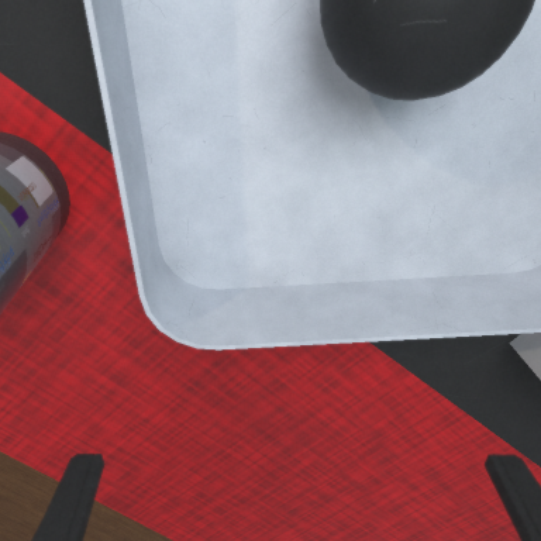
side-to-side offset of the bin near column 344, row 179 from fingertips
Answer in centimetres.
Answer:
right 3.6 centimetres
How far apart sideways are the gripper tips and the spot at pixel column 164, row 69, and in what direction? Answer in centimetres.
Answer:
left 4.6 centimetres
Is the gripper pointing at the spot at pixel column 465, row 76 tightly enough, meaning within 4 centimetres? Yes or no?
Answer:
no
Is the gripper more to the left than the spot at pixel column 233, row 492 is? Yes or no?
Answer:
no
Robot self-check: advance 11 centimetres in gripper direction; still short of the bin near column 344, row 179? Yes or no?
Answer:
yes
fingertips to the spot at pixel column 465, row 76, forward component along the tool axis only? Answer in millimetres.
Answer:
89 millimetres
